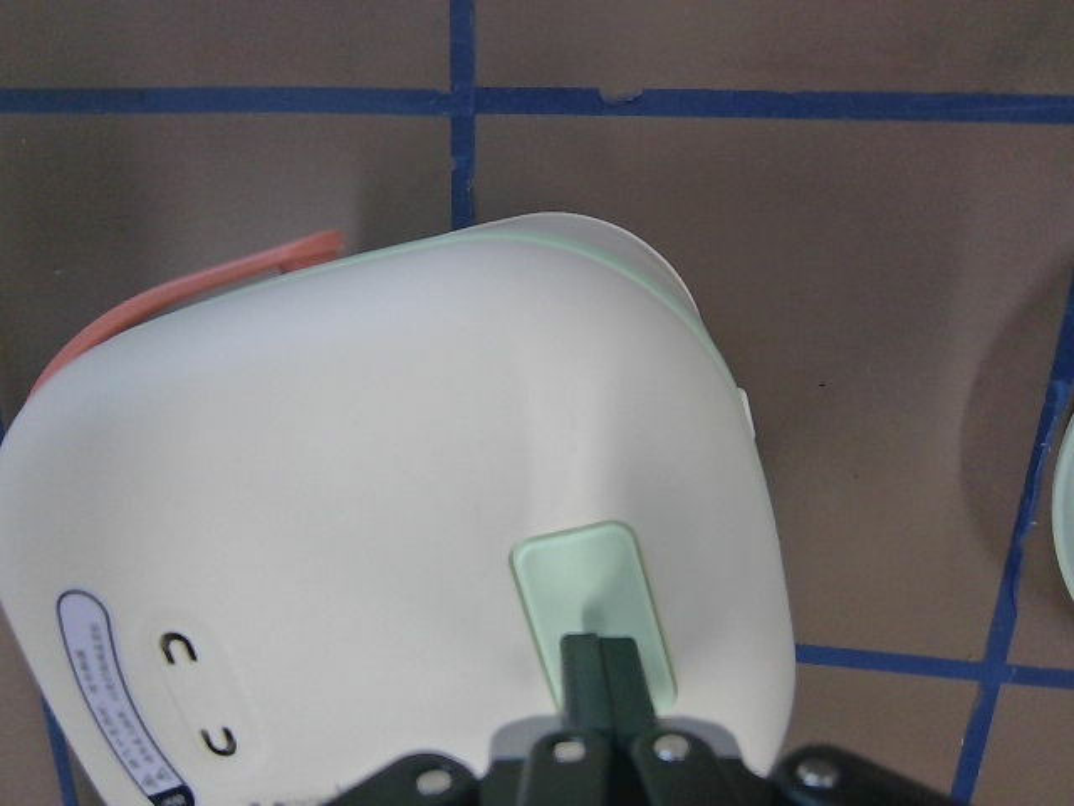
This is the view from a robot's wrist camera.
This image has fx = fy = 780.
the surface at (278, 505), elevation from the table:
0.19 m
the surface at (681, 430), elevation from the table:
0.17 m
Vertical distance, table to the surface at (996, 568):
0.00 m
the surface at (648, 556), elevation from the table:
0.18 m
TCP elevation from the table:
0.19 m
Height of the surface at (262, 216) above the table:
0.00 m
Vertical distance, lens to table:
0.32 m
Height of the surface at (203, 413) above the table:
0.18 m
